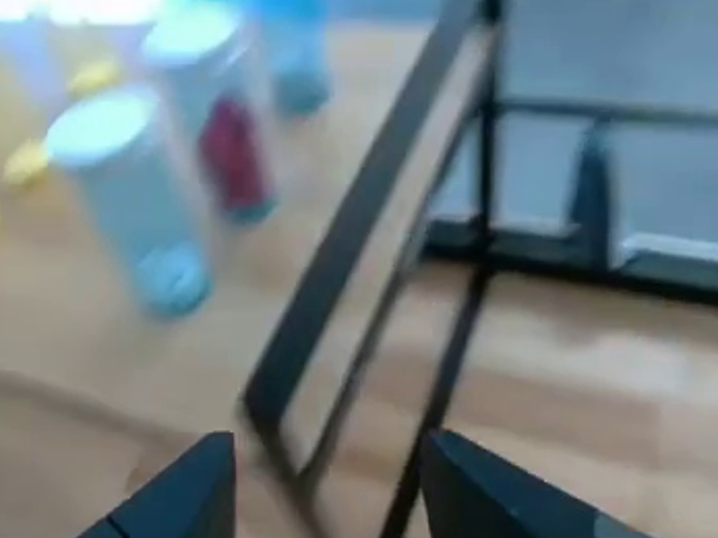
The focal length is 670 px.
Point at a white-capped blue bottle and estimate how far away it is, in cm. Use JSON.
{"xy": [104, 143], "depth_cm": 15.6}
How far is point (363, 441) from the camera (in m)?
0.330
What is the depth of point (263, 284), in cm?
20.5
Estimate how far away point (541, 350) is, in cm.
34.0
